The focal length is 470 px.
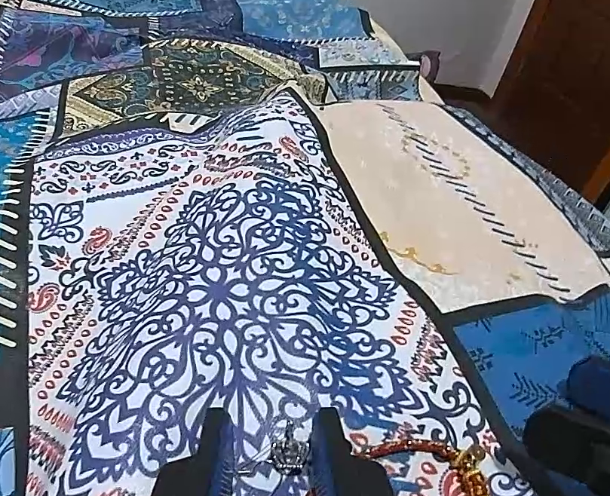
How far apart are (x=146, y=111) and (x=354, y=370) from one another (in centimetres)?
28.7

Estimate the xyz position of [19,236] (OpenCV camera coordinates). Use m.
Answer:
(-0.139, -0.010, 0.196)

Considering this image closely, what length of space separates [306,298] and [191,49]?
0.357m

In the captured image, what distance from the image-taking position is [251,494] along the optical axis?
10.9 cm

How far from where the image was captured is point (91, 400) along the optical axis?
0.405 ft

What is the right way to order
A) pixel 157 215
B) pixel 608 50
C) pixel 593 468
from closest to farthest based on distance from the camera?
pixel 593 468
pixel 157 215
pixel 608 50

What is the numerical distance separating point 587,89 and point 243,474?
1960 mm

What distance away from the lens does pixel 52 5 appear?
49.9 centimetres

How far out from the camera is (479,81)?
2141 mm

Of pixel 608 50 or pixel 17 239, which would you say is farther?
pixel 608 50

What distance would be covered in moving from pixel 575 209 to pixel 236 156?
0.855 feet

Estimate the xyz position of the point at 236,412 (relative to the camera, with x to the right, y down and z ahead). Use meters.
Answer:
(-0.019, 0.046, 0.125)

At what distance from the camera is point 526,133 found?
1908 mm

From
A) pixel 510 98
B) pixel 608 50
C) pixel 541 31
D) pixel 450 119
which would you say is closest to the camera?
pixel 450 119

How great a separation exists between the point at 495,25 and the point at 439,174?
2.065 metres

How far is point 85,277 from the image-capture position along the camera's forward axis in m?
0.193

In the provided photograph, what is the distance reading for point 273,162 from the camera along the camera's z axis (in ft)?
0.682

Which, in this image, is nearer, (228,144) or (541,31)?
(228,144)

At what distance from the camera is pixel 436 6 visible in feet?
5.588

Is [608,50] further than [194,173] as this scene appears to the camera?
Yes

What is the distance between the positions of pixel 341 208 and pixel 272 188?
35 mm

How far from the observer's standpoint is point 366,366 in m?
0.147

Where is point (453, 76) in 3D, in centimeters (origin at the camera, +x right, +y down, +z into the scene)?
(71.5, -83.7, 205.0)
